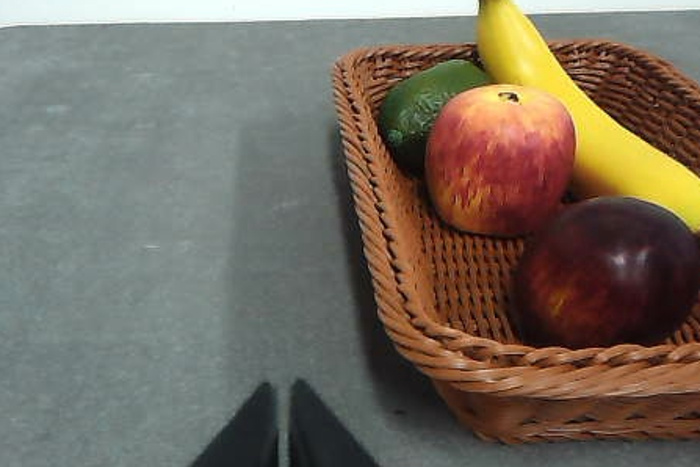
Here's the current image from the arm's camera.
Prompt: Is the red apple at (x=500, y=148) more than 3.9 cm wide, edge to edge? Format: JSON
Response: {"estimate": true}

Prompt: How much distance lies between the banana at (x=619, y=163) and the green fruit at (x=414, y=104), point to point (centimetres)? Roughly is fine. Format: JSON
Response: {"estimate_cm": 11}

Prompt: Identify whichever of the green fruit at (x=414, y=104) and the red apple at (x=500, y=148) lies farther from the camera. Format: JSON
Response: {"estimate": "green fruit"}

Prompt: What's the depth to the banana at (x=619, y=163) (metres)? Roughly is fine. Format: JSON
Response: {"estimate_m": 0.34}

